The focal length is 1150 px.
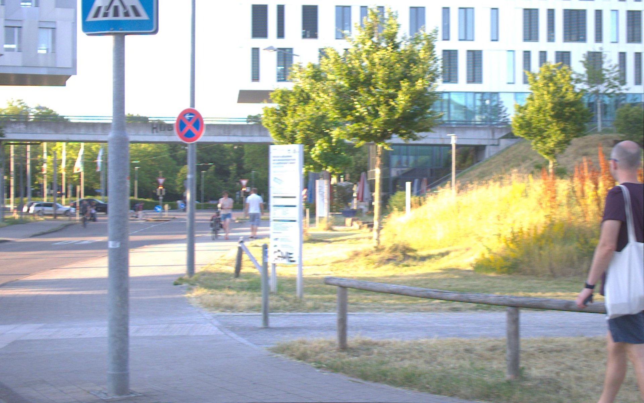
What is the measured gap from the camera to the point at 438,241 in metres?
27.6

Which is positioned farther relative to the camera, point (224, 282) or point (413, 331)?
point (224, 282)

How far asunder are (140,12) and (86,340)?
5.09m

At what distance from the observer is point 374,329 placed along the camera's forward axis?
518 inches

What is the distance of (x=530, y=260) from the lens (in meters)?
19.9

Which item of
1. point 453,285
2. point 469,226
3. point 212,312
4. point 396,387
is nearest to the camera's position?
point 396,387

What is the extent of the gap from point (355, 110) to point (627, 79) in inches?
2280

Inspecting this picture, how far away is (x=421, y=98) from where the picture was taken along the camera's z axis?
23.4 metres

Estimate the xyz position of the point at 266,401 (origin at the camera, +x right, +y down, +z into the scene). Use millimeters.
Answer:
(-407, 1552, 8809)

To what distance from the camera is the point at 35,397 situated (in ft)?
29.8

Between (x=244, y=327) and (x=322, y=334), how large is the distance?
114 centimetres

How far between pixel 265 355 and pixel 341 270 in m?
12.4

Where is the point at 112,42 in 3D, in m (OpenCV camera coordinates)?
(-1.55, -1.15, 8.60)

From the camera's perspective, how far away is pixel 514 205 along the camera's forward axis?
101 feet

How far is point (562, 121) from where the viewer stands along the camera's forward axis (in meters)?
38.1

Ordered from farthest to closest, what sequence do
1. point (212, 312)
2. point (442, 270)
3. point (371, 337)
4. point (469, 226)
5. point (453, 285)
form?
point (469, 226)
point (442, 270)
point (453, 285)
point (212, 312)
point (371, 337)

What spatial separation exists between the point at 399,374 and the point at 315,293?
858 cm

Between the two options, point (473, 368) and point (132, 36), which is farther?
point (473, 368)

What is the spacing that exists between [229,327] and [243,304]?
1.86 meters

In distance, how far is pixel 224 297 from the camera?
53.8 feet

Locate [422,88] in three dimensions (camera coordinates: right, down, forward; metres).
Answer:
(2.09, -2.21, 23.45)

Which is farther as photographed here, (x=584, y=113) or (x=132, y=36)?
(x=584, y=113)

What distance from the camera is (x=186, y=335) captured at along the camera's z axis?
41.4 ft
